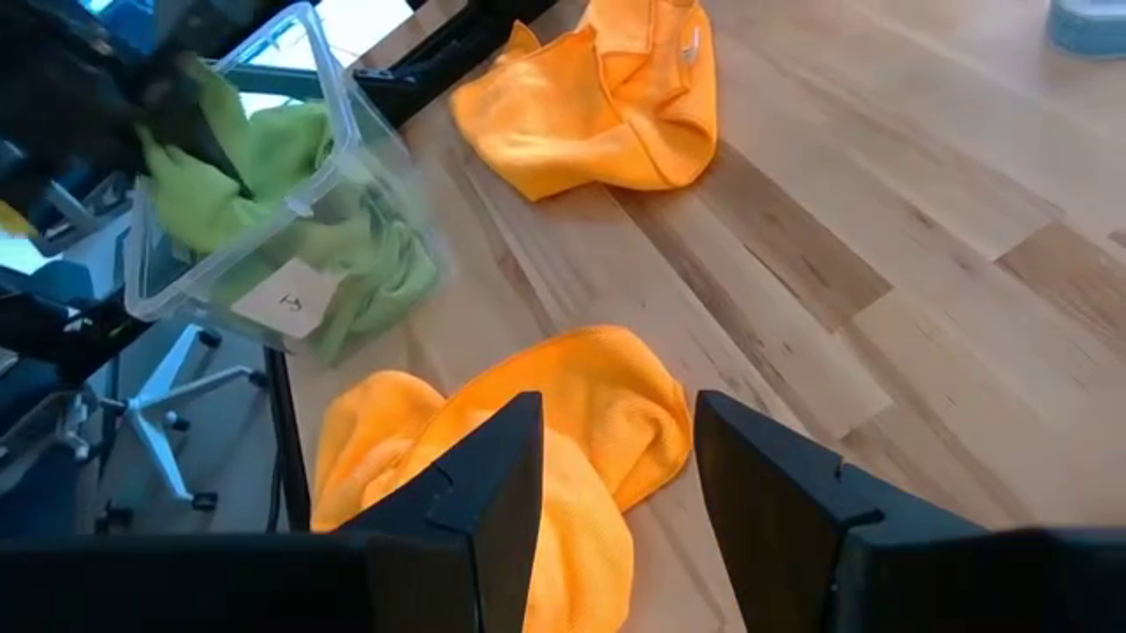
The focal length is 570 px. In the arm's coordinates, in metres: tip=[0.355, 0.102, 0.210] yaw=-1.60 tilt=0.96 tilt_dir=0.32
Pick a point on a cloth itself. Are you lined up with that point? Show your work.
Cloth itself: at (616, 407)
Going straight down, the gripper lands at: (794, 554)
Error right in the picture ≈ -0.084 m
Error up in the picture ≈ 0.085 m
Picture right, in the arm's axes = (cos(yaw), sin(yaw)) = (cos(-1.60), sin(-1.60)) = (-0.029, -1.000)
Picture up, in the arm's axes = (-sin(yaw), cos(yaw)) = (1.000, -0.029)
Move = error right * picture right + error up * picture up = -0.084 * (-0.029, -1.000) + 0.085 * (1.000, -0.029) = (0.087, 0.082) m
Goal = tip + move = (0.355, 0.102) + (0.087, 0.082) = (0.442, 0.184) m
Length of the move = sqrt(0.087^2 + 0.082^2) = 0.120 m
Lined up (within 0.02 m)? 0.120 >= 0.02, so no
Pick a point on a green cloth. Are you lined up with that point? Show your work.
Green cloth: at (358, 240)
Going straight down, the gripper lands at: (794, 554)
Error right in the picture ≈ -0.248 m
Error up in the picture ≈ 0.214 m
Picture right, in the arm's axes = (cos(yaw), sin(yaw)) = (cos(-1.60), sin(-1.60)) = (-0.029, -1.000)
Picture up, in the arm's axes = (-sin(yaw), cos(yaw)) = (1.000, -0.029)
Move = error right * picture right + error up * picture up = -0.248 * (-0.029, -1.000) + 0.214 * (1.000, -0.029) = (0.221, 0.242) m
Goal = tip + move = (0.355, 0.102) + (0.221, 0.242) = (0.576, 0.344) m
Length of the move = sqrt(0.221^2 + 0.242^2) = 0.328 m
Lined up (within 0.02 m)? 0.328 >= 0.02, so no
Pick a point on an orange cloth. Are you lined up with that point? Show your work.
Orange cloth: at (588, 108)
Going straight down, the gripper lands at: (794, 554)
Error right in the picture ≈ -0.094 m
Error up in the picture ≈ 0.340 m
Picture right, in the arm's axes = (cos(yaw), sin(yaw)) = (cos(-1.60), sin(-1.60)) = (-0.029, -1.000)
Picture up, in the arm's axes = (-sin(yaw), cos(yaw)) = (1.000, -0.029)
Move = error right * picture right + error up * picture up = -0.094 * (-0.029, -1.000) + 0.340 * (1.000, -0.029) = (0.343, 0.084) m
Goal = tip + move = (0.355, 0.102) + (0.343, 0.084) = (0.698, 0.186) m
Length of the move = sqrt(0.343^2 + 0.084^2) = 0.353 m
Lined up (within 0.02 m)? 0.353 >= 0.02, so no
